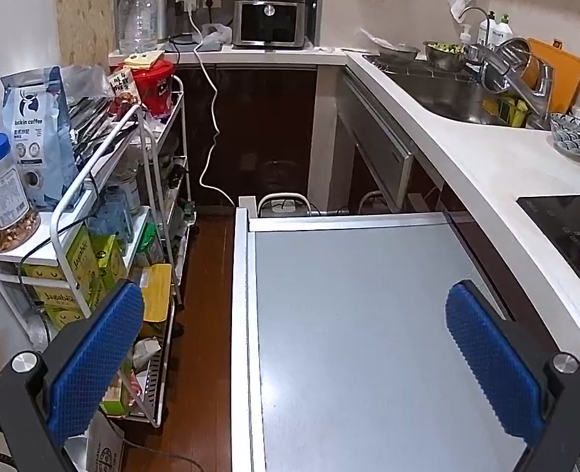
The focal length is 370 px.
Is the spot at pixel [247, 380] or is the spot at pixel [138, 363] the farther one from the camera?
The spot at pixel [138, 363].
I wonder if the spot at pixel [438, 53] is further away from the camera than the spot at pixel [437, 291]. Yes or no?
Yes.
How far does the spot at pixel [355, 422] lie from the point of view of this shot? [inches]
14.2 inches.
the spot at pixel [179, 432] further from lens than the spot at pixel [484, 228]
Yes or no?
Yes.
